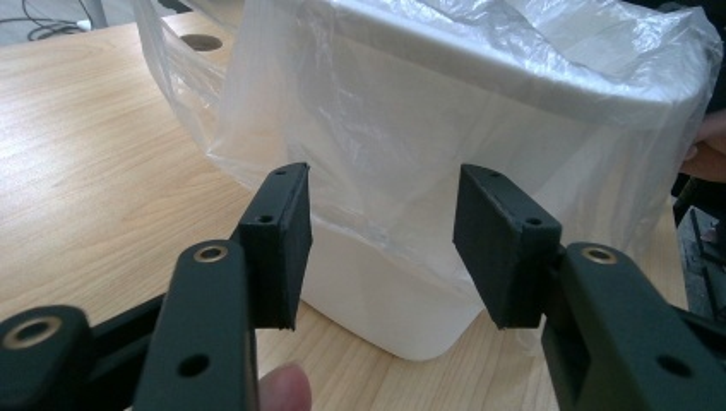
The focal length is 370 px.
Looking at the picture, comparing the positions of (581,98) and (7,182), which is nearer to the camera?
(581,98)

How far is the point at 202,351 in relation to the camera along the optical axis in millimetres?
53

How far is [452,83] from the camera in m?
0.098

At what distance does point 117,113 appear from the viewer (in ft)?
0.984

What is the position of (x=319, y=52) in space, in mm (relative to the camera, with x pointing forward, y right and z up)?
(112, -13, 46)

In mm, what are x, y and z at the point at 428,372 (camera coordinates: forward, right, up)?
(188, 34, -85)

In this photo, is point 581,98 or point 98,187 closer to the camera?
point 581,98

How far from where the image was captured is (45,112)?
28.5cm

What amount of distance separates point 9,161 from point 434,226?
28.1cm

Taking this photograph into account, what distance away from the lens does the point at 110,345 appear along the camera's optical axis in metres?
0.067

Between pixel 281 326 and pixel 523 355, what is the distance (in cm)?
17.0

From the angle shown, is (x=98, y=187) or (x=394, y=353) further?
(x=98, y=187)

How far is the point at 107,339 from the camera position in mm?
66

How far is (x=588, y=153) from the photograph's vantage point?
97mm

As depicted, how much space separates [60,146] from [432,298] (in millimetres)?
275

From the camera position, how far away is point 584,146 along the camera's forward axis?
9.6 cm

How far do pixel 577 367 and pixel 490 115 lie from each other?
2.43 inches

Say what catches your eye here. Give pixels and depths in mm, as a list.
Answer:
- bag (403, 129): 113 mm
